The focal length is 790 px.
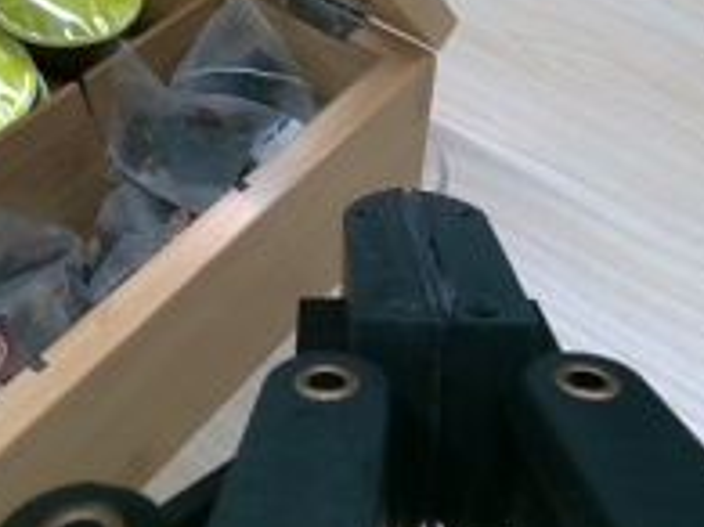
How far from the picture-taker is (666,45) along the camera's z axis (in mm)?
369

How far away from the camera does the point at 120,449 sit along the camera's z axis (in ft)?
0.716

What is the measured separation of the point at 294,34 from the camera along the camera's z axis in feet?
0.875

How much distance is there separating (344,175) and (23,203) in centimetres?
10.2

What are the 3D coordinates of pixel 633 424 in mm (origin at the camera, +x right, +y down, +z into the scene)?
(23, 13, 67)

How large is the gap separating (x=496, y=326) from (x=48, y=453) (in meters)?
0.145

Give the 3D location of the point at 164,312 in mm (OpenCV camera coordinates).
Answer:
(-47, 12, 198)

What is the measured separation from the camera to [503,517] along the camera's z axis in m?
0.083

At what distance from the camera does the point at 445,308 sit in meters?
0.082

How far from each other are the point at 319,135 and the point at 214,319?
0.061 meters

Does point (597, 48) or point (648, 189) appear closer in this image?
point (648, 189)

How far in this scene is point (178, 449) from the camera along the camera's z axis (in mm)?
249

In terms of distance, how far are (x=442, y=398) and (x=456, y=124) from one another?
0.267 m

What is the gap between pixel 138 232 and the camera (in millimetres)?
245

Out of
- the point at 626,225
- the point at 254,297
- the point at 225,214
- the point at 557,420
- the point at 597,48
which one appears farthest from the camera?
the point at 597,48

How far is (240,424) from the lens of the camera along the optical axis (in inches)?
10.10

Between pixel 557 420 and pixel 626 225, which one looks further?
pixel 626 225

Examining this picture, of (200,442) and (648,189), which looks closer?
(200,442)

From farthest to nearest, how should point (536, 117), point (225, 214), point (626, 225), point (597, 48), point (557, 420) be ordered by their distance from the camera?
point (597, 48), point (536, 117), point (626, 225), point (225, 214), point (557, 420)

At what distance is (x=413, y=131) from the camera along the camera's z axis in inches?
10.56

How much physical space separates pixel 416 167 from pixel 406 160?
0.013m

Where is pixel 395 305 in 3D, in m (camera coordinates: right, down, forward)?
(0.004, 0.004, 0.082)

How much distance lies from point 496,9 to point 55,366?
286mm
